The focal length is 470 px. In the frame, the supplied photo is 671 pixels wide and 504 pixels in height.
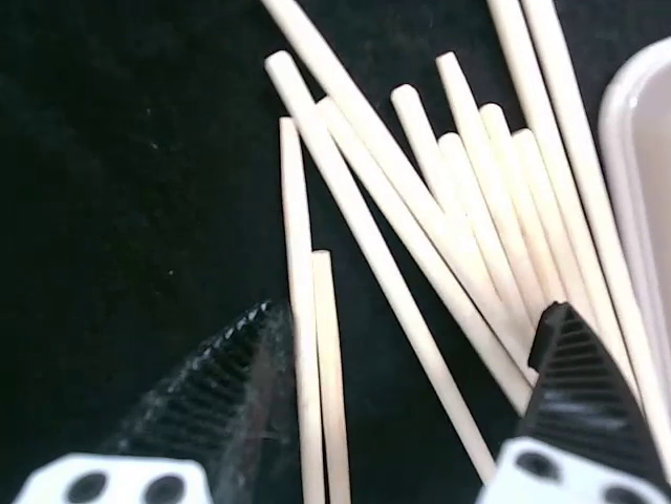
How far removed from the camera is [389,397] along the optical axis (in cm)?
13.5

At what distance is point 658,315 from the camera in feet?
0.45

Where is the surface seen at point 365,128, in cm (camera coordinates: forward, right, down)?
(11.7, 0.9, -2.9)

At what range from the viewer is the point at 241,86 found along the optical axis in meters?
0.11

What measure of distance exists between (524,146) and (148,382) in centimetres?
11.5

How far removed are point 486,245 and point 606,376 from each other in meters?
0.05

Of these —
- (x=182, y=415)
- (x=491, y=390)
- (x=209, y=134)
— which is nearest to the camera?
(x=182, y=415)

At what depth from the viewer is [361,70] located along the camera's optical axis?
4.54 inches

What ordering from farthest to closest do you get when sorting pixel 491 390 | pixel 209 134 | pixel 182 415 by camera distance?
pixel 491 390 > pixel 209 134 > pixel 182 415

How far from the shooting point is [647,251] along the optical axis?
0.13 meters

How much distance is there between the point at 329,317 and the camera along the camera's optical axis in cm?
12.7

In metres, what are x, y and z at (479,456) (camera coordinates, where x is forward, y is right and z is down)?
(0.141, 0.044, 0.062)

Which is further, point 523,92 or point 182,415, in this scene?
point 523,92

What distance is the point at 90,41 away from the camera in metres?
0.10

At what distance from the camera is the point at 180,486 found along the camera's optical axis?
0.07 m

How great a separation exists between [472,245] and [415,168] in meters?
0.03

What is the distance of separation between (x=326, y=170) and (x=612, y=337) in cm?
9.6

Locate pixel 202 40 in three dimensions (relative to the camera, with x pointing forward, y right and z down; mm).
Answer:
(109, -29, -47)

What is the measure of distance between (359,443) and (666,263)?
101mm

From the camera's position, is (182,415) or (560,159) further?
(560,159)

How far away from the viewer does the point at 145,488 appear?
0.07m

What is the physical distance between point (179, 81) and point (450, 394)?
10.9cm
